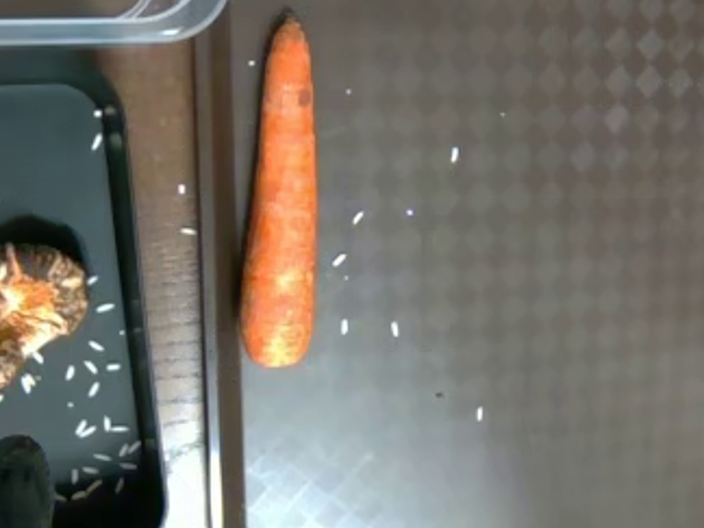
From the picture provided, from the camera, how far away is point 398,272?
0.31 meters

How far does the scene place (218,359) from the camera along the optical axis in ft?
0.98

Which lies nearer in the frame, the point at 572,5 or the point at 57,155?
the point at 57,155

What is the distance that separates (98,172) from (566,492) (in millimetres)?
268

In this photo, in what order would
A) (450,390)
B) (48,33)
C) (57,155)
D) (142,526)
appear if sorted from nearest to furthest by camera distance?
(48,33)
(57,155)
(142,526)
(450,390)

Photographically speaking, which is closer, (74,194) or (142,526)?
(74,194)

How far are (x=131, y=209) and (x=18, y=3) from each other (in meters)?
0.09

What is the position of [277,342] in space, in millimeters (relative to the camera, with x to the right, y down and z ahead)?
(-29, 31, 284)

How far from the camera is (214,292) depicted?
29.3cm

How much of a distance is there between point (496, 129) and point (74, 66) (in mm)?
176

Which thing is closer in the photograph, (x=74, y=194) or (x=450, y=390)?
(x=74, y=194)

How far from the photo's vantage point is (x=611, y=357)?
13.83 inches

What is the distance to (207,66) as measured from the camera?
0.28m

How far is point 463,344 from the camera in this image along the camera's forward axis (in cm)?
32.8

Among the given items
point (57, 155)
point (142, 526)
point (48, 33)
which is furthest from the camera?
point (142, 526)

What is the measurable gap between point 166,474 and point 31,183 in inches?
5.08

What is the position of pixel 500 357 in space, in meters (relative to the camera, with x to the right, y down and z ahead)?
(0.071, 0.044, 0.335)

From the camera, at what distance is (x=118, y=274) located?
0.28 m

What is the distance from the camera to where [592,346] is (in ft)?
1.14

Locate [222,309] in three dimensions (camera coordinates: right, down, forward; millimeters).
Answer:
(-53, 18, 295)

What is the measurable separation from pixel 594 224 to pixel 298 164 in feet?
0.49

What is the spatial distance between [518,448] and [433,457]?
4.4 cm

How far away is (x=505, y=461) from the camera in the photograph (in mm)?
345
